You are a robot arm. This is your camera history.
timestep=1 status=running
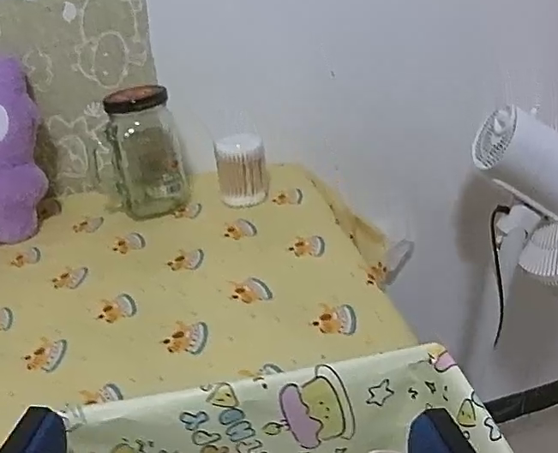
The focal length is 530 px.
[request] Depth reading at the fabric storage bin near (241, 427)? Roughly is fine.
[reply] about 9 inches
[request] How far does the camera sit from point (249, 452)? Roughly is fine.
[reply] about 9 inches
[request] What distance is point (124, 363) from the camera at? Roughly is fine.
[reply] about 15 inches
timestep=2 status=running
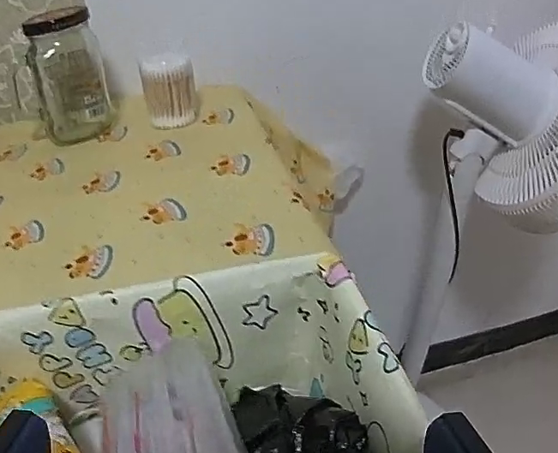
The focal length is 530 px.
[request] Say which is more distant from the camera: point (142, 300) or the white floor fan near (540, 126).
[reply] the white floor fan near (540, 126)
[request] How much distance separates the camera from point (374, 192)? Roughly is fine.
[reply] about 33 inches
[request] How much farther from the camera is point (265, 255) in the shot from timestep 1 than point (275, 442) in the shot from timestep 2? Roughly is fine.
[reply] 14 inches
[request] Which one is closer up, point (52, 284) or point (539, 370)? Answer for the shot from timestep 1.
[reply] point (52, 284)
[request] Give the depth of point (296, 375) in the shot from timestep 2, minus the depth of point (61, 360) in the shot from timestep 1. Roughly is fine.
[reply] -6 inches
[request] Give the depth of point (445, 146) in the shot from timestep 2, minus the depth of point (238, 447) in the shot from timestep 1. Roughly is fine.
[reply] 16 inches
